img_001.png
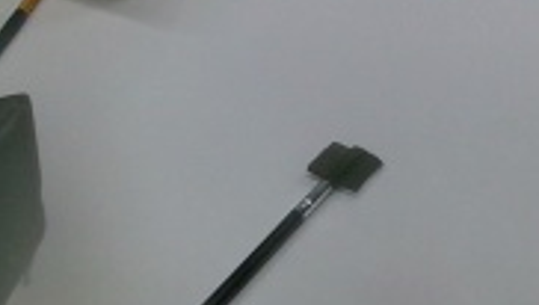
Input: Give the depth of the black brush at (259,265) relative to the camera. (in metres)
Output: 0.245 m
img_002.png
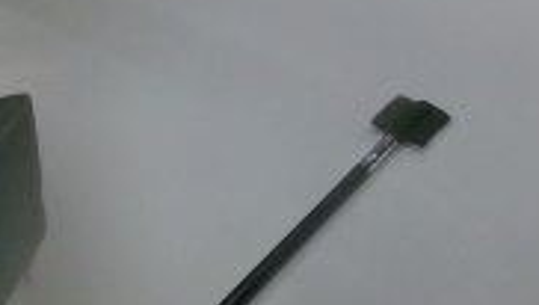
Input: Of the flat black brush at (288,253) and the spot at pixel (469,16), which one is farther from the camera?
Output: the spot at pixel (469,16)
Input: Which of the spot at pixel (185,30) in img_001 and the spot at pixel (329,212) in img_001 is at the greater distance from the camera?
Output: the spot at pixel (185,30) in img_001
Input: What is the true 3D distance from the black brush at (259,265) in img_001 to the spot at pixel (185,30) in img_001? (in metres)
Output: 0.198 m
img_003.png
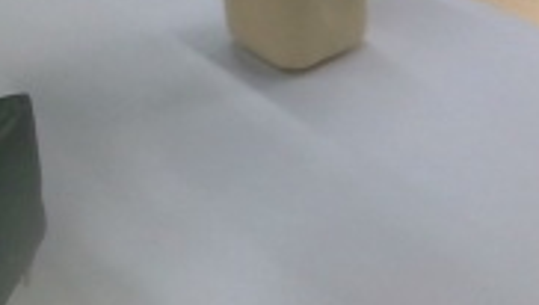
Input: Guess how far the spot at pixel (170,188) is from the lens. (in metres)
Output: 0.355 m
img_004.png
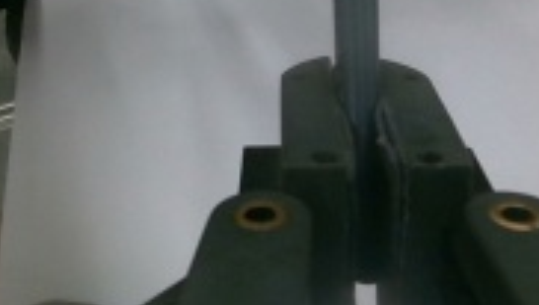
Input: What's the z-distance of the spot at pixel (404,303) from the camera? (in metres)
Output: 0.083 m
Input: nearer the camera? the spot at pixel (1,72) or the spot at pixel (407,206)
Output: the spot at pixel (407,206)
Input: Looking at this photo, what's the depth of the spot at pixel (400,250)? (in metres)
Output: 0.081 m
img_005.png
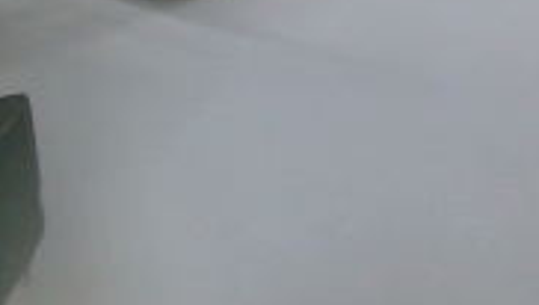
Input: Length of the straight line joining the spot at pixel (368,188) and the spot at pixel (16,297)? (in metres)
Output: 0.131 m
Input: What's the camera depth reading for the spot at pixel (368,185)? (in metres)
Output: 0.251 m
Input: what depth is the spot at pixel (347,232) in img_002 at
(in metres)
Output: 0.230 m
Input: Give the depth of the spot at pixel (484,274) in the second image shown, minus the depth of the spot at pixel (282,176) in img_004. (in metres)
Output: 0.133 m
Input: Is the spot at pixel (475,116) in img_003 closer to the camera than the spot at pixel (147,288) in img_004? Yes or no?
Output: no
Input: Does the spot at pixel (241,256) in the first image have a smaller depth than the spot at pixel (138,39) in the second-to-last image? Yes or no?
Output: yes
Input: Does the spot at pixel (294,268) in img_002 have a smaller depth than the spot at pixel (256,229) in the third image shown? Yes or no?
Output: yes
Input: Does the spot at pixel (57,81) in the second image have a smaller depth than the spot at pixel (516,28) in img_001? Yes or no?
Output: yes
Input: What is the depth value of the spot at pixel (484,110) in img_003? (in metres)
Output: 0.392 m
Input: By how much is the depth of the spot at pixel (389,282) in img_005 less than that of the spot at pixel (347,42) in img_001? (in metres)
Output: 0.161 m
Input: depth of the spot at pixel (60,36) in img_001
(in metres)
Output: 0.399 m
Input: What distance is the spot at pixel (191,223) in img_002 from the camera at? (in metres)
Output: 0.240 m
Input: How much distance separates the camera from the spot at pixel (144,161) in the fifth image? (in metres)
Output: 0.280 m
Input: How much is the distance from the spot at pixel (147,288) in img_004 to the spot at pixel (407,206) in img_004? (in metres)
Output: 0.174 m
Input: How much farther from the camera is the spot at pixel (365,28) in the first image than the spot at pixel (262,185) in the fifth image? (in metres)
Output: 0.128 m
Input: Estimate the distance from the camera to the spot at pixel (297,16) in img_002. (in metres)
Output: 0.343 m
